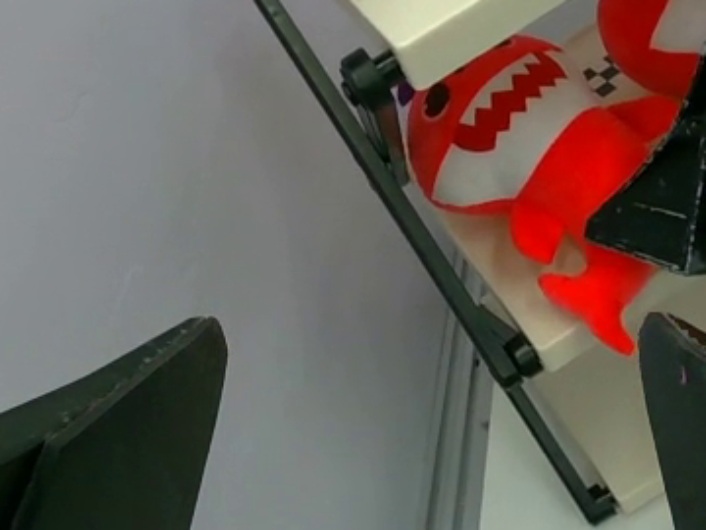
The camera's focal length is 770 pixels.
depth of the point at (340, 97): 448 millimetres
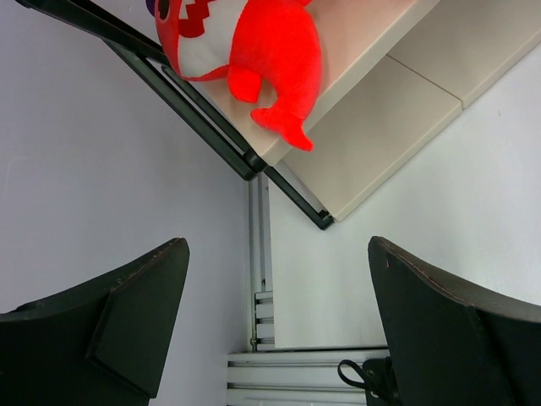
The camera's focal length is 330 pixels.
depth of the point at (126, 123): 433 millimetres
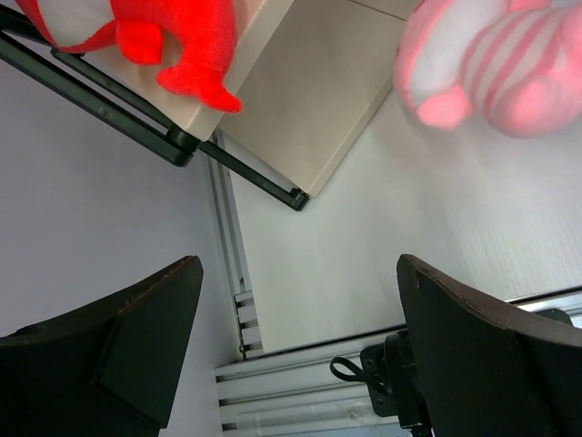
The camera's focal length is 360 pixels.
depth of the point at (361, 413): 383 millimetres
